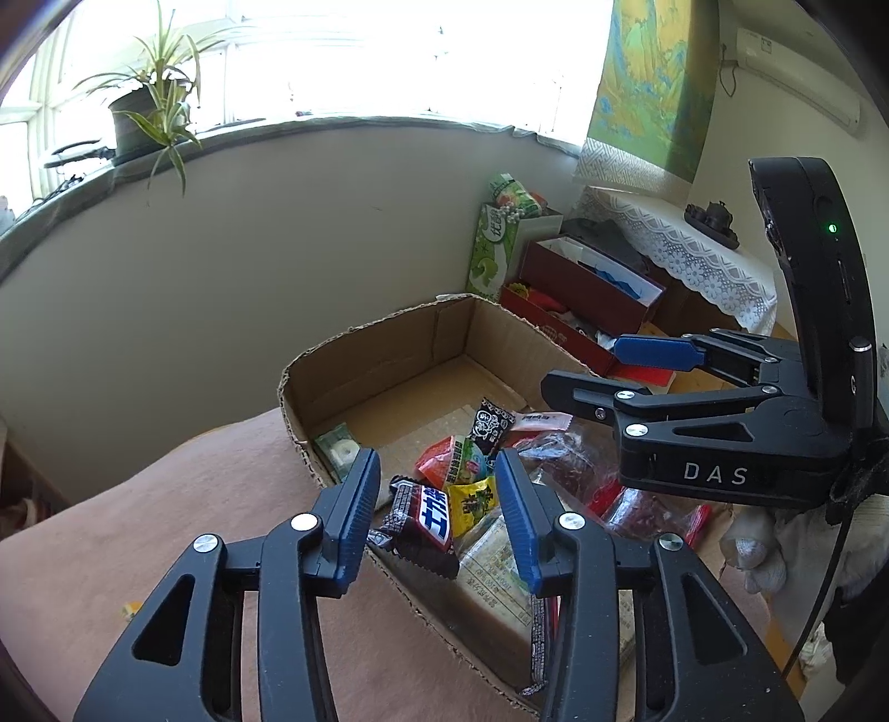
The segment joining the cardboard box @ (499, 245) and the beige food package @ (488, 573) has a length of 73 cm.
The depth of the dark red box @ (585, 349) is 66 cm.
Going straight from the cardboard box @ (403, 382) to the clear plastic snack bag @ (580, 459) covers 15 cm.
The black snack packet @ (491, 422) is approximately 2 cm in width.
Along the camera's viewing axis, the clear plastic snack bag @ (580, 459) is 19 cm out.
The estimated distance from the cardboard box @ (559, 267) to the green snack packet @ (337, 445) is 64 cm.
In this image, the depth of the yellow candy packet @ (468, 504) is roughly 18 cm.
